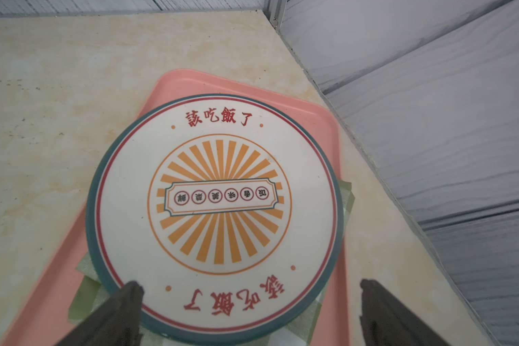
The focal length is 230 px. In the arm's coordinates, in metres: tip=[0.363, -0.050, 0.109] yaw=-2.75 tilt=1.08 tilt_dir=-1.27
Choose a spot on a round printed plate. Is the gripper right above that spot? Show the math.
Round printed plate: pixel (218, 203)
Going straight down, the gripper lands at: (238, 299)
Offset right in the picture ~ -0.018 m
Offset up in the picture ~ 0.063 m
Picture right, in the arm's axes = (cos(yaw), sin(yaw)) = (cos(-2.75), sin(-2.75)) = (-0.924, -0.382)
Picture up, in the arm's axes = (-sin(yaw), cos(yaw)) = (0.382, -0.924)
Move = offset right * picture right + offset up * picture up = -0.018 * (-0.924, -0.382) + 0.063 * (0.382, -0.924) = (0.041, -0.051) m
New position = tip + move = (0.363, -0.050) + (0.041, -0.051) = (0.404, -0.101) m
Distance to move = sqrt(0.041**2 + (-0.051)**2) = 0.065 m
Lined up (within 0.02 m)? 0.065 >= 0.02, so no
